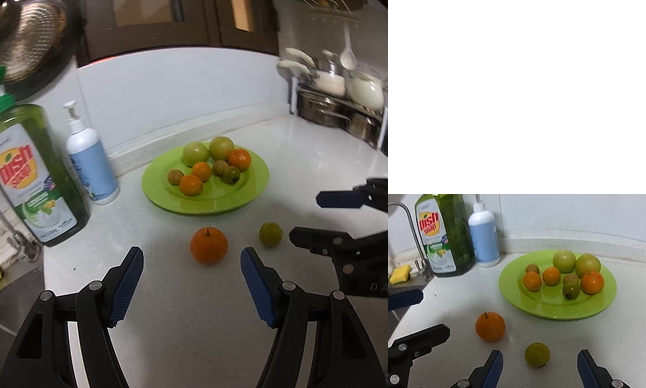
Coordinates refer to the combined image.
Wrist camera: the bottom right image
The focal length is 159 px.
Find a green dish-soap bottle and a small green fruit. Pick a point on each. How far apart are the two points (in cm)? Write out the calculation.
Green dish-soap bottle: at (445, 233), depth ≈ 26.2 cm
Small green fruit: at (537, 355), depth ≈ 17.5 cm
Difference across the image ≈ 28.8 cm
Depth difference = 26.2 - 17.5 = 8.7 cm
Total distance = √(difference across the image² + depth difference²) = √(28.8² + 8.7²) = 30.1 cm
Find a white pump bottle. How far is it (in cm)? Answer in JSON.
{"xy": [484, 231], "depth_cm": 29.7}
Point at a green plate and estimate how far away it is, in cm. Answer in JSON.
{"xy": [605, 302], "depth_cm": 24.0}
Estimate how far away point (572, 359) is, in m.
0.19
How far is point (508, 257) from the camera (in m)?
0.40
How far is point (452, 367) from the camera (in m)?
0.18
